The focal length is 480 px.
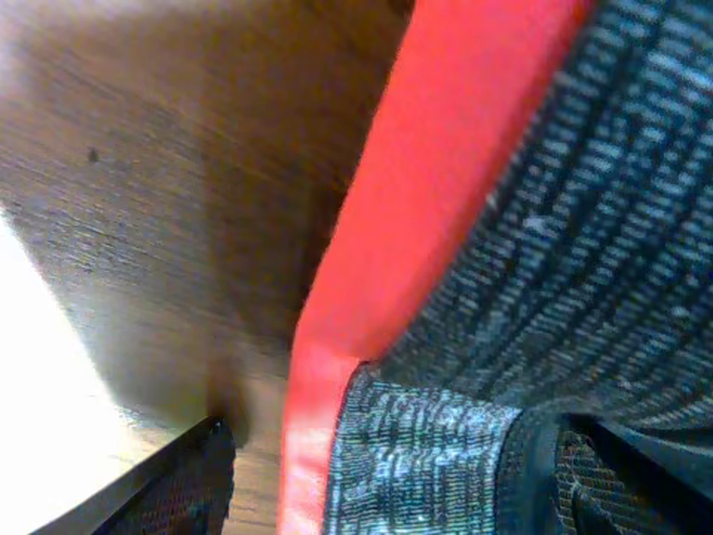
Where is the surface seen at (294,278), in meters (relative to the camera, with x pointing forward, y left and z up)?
(0.076, 0.009, -0.002)

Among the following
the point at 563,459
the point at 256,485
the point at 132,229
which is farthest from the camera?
the point at 256,485

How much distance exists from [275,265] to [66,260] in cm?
2.8

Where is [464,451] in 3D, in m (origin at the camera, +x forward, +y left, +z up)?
(0.096, -0.022, -0.037)

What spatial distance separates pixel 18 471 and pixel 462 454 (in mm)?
86

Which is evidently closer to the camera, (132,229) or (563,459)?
(132,229)

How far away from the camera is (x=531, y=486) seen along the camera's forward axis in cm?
10.2

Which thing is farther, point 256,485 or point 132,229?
point 256,485

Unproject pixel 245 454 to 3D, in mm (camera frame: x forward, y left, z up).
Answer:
(102, 23, -39)

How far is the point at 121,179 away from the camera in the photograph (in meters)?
0.06

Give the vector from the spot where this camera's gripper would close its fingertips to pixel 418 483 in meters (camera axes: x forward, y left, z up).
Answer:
(0.001, -0.008, -0.010)

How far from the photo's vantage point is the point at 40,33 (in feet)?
0.17

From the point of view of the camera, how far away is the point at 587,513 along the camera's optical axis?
0.08 meters

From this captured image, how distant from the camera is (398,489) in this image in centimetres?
9.5

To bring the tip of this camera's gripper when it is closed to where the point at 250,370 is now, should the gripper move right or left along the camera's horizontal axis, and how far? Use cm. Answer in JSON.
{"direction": "left", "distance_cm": 2.3}

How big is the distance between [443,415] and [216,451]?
45 millimetres

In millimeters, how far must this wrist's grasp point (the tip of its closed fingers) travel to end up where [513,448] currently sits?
29

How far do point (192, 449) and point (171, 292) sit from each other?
33 mm

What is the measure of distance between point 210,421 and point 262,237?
44 mm

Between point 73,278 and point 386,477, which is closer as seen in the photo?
point 73,278

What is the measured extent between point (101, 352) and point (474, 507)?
7.9 cm

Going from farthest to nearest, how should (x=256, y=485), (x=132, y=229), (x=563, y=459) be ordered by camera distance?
(x=256, y=485)
(x=563, y=459)
(x=132, y=229)

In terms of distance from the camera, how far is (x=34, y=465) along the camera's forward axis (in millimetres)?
94

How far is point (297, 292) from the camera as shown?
0.08 metres

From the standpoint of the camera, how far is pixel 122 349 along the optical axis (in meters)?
0.08

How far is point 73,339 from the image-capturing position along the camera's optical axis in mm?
77
